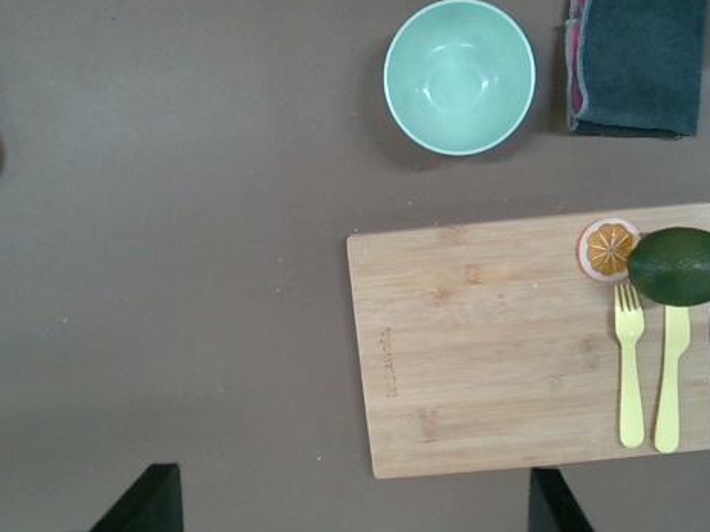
**Question:** Find: distance between gripper tips and the cutting board at pixel (528, 341).
A. 40.7 centimeters
B. 82.3 centimeters
**Answer:** A

